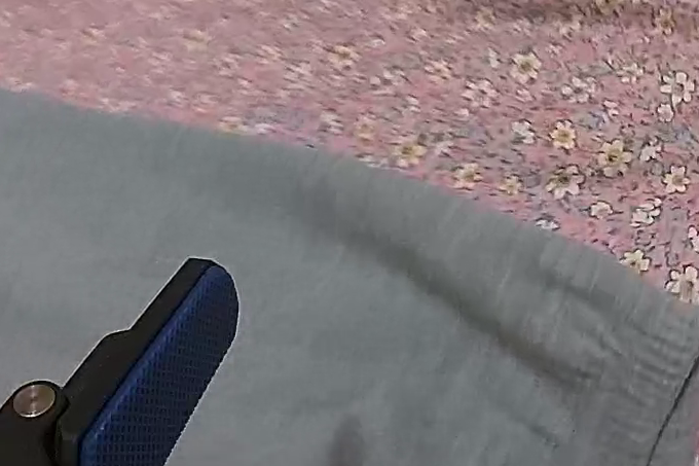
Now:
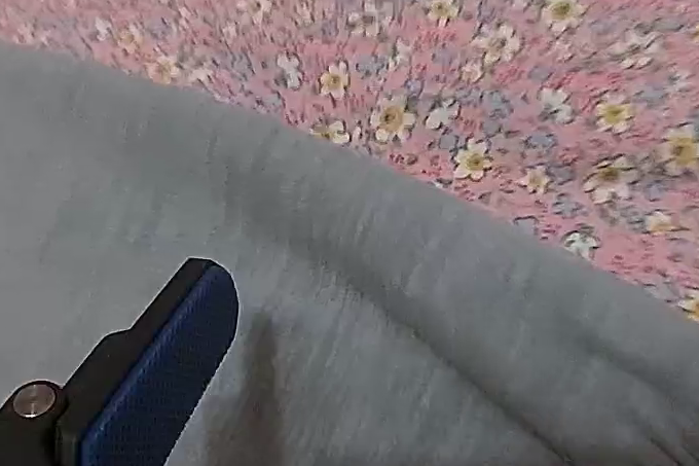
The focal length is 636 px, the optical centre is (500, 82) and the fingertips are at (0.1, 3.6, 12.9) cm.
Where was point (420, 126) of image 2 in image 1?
[429, 154]
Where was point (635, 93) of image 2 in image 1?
[578, 120]
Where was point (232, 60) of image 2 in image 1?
[287, 117]
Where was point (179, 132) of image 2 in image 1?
[255, 167]
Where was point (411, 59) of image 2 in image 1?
[419, 108]
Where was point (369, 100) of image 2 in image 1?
[391, 139]
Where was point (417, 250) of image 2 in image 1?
[436, 229]
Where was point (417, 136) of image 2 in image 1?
[427, 161]
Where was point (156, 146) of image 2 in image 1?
[233, 177]
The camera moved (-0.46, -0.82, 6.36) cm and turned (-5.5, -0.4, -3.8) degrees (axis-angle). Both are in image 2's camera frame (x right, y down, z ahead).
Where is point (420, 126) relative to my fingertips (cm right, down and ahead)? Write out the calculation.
Match in image 1: (429, 154)
Lens distortion: small
With the camera's turn undone = (429, 154) rotated by (5.5, 0.4, 3.8) degrees = (431, 88)
Disparity in y = 88 − 126 = -38 px
Pixels from centre = 88 − 82 = 6 px
Depth = (focal length × move down − pixels from centre × move ahead) ÷ disparity = (636 × (-0.82) − 6 × 6.36) ÷ (-38) = (-521.52 − 38.16) ÷ (-38) = -559.68 ÷ (-38) = 14.7 cm
Right of the camera = (x − centre x) × depth ÷ focal length = (420 − 500) × 14.7 ÷ 636 = -1.8 cm
Down from the camera = (y − centre y) × depth ÷ focal length = (126 − 82) × 14.7 ÷ 636 = 1.0 cm
Offset = (right, down, depth) − fingertips = (-1.8, 1.0, 14.7) − (0.1, 3.6, 12.9) = (-1.9, -2.6, 1.8) cm
Is that point where the fingertips would close? no
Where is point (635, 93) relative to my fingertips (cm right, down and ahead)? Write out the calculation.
Match in image 1: (578, 120)
Lens distortion: small
With the camera's turn undone = (578, 120) rotated by (5.5, 0.4, 3.8) degrees = (582, 64)
Disparity in x = 582 − 635 = -53 px
Pixels from centre = 582 − 500 = 82 px
Depth = (focal length × move right − pixels from centre × move ahead) ÷ disparity = (636 × (-0.46) − 82 × 6.36) ÷ (-53) = (-292.56 − 521.52) ÷ (-53) = -814.08 ÷ (-53) = 15.4 cm
Right of the camera = (x − centre x) × depth ÷ focal length = (635 − 500) × 15.4 ÷ 636 = 3.3 cm
Down from the camera = (y − centre y) × depth ÷ focal length = (93 − 82) × 15.4 ÷ 636 = 0.3 cm
Offset = (right, down, depth) − fingertips = (3.3, 0.3, 15.4) − (0.1, 3.6, 12.9) = (3.2, -3.3, 2.5) cm
Is that point where the fingertips would close? no
